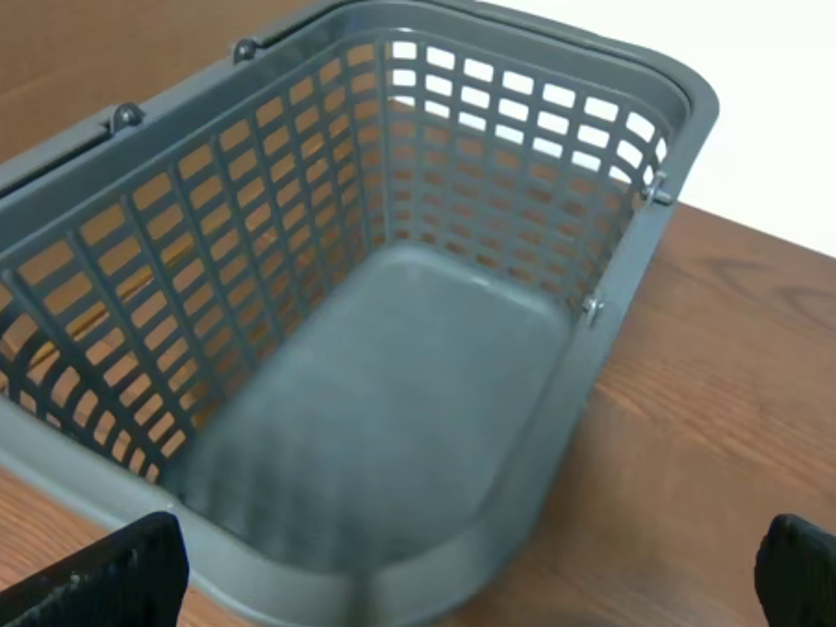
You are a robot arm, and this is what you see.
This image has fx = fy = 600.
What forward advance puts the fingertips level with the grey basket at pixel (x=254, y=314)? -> 38.3 centimeters.
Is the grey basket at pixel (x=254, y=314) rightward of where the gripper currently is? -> Nope.
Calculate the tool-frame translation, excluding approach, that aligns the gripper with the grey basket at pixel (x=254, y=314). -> Left: 17.7 centimeters, down: 13.2 centimeters.
